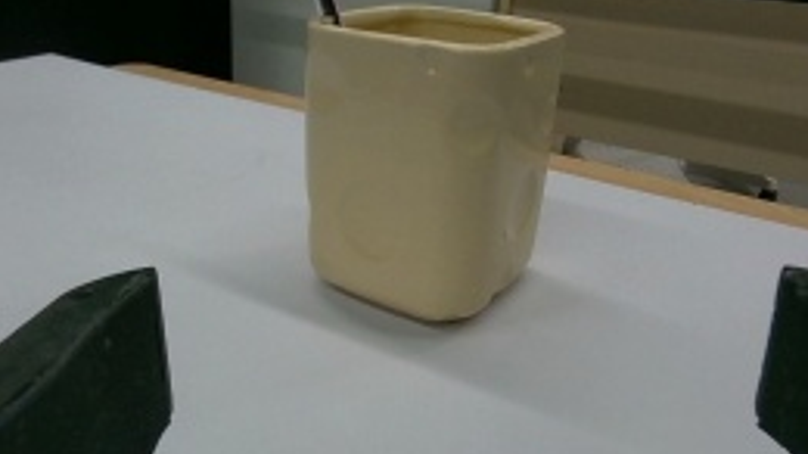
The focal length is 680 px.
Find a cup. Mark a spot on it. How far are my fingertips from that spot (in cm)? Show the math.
Where the fingertips would meet: at (459, 293), depth: about 11.2 cm
Cup: at (433, 160), depth: about 23.0 cm
Forward = object depth - fingertip depth = 23.0 - 11.2 = 11.8 cm
Right of the fingertips: about 0.1 cm
Down from the fingertips: about -3.9 cm
Straight-line distance = sqrt(forward^2 + right^2 + down^2) = sqrt(11.8^2 + 0.1^2 + (-3.9)^2) = 12.4 cm
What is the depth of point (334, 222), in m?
0.266
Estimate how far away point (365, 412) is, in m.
0.222
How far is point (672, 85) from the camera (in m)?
1.366
